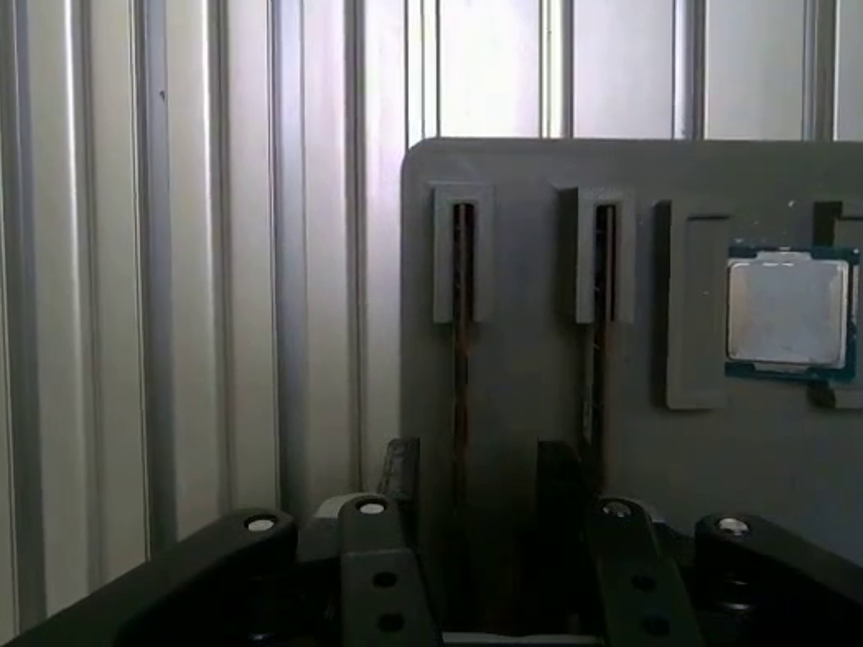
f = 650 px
- Is the square processor chip more than 6 centimeters in width?
- no
